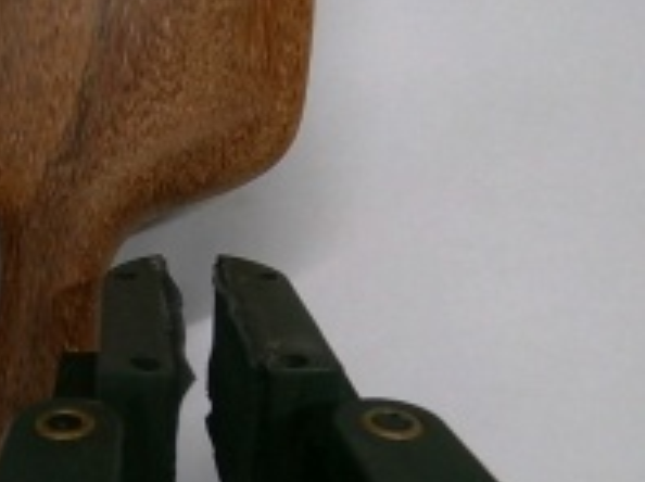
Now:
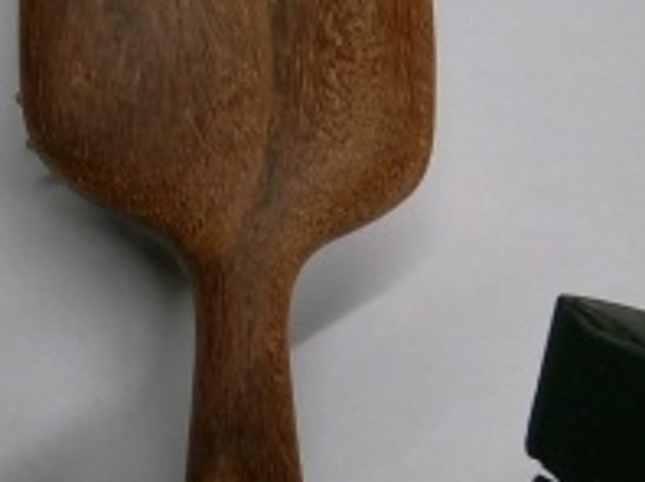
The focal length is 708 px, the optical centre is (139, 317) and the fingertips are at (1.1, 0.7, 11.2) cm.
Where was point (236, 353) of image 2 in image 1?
[23, 316]
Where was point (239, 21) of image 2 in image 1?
out of view
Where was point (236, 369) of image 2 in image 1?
[20, 334]
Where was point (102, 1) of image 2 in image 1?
out of view
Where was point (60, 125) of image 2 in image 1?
out of view
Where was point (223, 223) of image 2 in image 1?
[23, 172]
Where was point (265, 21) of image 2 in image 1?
out of view
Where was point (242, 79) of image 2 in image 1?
[58, 22]
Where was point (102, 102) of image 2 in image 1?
out of view
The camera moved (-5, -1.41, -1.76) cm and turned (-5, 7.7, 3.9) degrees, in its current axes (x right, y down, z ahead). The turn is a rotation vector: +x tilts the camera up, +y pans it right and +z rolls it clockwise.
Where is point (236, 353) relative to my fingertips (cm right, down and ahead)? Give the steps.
In image 1: (23, 316)
Lens distortion: small
Corrected for the turn = (23, 316) rotated by (5, -7.7, -3.9) degrees = (-80, 264)
Parallax in x = -80 - 236 = -316 px
Pixels from centre = -80 - 139 = -219 px
Depth = (focal length · move right - pixels from centre · move ahead) / parallax = (708 · (-5) - (-219) · (-1.76)) / (-316) = (-3540 - 385.44) / (-316) = -3925.44 / (-316) = 12.4 cm
Right of the camera = (x - centre x) · depth / focal length = (236 - 139) · 12.4 / 708 = 1.7 cm
Down from the camera = (y - centre y) · depth / focal length = (353 - 317) · 12.4 / 708 = 0.6 cm
Offset = (right, down, depth) - fingertips = (1.7, 0.6, 12.4) - (1.1, 0.7, 11.2) = (0.6, -0.1, 1.2) cm
Would closing now pinch that exact spot? maybe
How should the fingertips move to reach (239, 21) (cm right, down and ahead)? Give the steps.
In image 1: out of view, so can't triangulate
Estimated depth ≈ 12.6 cm
Right of the camera = (x - centre x) · depth / focal length = (239 - 139) · 12.6 / 708 = 1.8 cm
Down from the camera = (y - centre y) · depth / focal length = (21 - 317) · 12.6 / 708 = -5.3 cm
Offset = (right, down, depth) - fingertips = (1.8, -5.3, 12.6) - (1.1, 0.7, 11.2) = (0.7, -6.0, 1.4) cm
Would closing now pinch that exact spot? no
